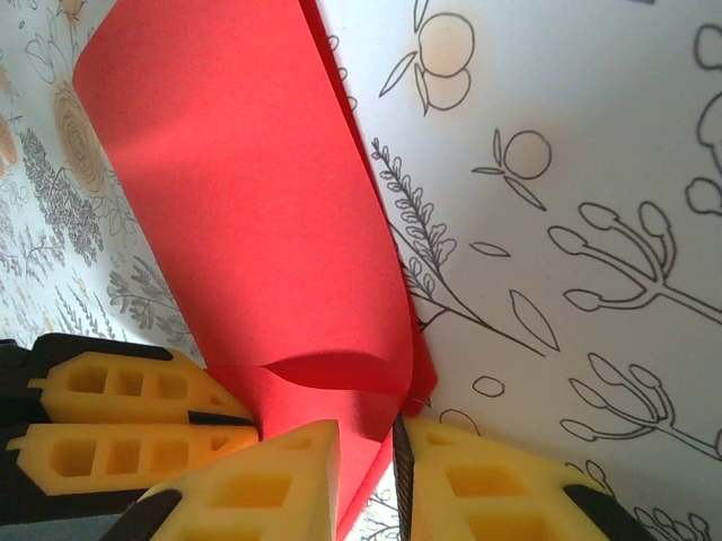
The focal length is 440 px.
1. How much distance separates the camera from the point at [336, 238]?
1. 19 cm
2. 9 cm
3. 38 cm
2
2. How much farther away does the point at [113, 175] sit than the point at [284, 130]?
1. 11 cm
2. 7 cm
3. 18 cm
2
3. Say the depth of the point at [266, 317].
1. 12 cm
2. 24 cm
1
